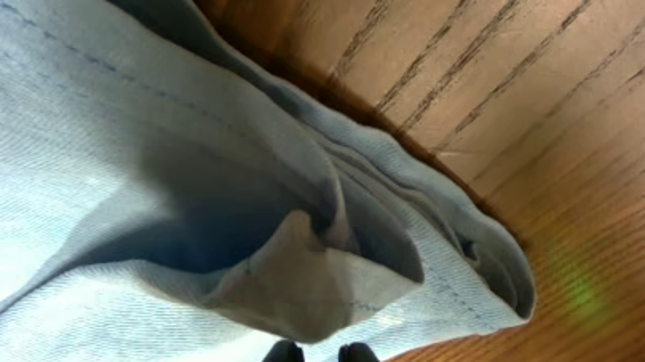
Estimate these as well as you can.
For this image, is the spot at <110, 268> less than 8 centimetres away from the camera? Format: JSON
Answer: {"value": false}
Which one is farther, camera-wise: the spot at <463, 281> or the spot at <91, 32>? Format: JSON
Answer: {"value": "spot at <463, 281>"}
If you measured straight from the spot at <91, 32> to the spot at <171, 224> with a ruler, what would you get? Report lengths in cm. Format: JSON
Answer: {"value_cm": 4.6}
